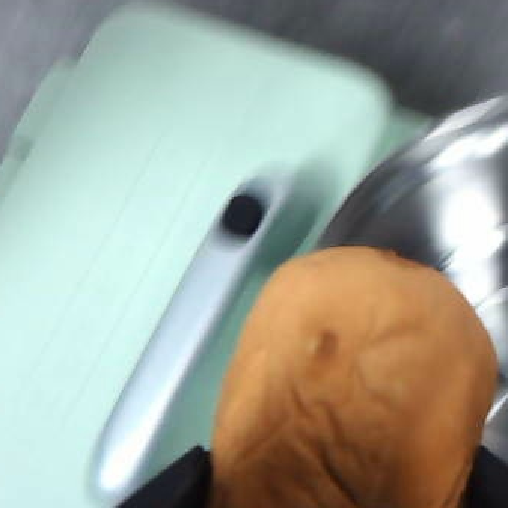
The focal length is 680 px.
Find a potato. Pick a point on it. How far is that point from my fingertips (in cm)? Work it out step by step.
Where the fingertips would meet: pixel (335, 467), depth ≈ 12.3 cm
Potato: pixel (348, 443), depth ≈ 10.1 cm
Ahead = object depth − fingertip depth = 10.1 − 12.3 = -2.2 cm
Right of the fingertips ≈ 0.2 cm
Down from the fingertips ≈ -0.9 cm
Straight-line distance = √(ahead² + right² + down²) = √((-2.2)² + 0.2² + (-0.9)²) = 2.4 cm
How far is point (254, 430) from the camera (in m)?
0.105
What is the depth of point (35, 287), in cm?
30.5
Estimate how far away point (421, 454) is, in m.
0.101
